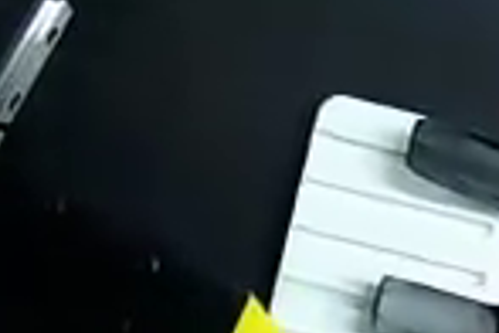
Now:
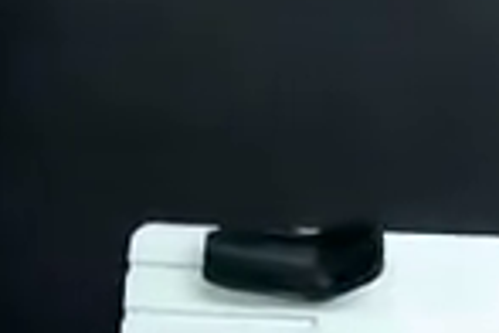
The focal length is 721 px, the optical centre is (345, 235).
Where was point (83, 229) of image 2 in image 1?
[253, 85]
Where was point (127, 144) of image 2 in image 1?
[321, 7]
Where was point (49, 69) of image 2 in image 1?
out of view
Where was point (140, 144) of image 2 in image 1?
[336, 11]
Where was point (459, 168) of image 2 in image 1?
out of view
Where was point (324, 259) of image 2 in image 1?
out of view
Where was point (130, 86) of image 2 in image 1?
out of view
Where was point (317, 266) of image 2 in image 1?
out of view
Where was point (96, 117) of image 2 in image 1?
out of view
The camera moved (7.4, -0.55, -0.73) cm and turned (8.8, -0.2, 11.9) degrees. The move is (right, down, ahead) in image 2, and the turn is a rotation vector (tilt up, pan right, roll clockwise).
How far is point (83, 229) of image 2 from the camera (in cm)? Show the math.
In image 1: (253, 85)
Lens distortion: too large to triangulate
Depth ≈ 29.8 cm
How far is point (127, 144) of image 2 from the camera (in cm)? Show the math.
In image 1: (321, 7)
Lens distortion: too large to triangulate
Depth ≈ 31.2 cm
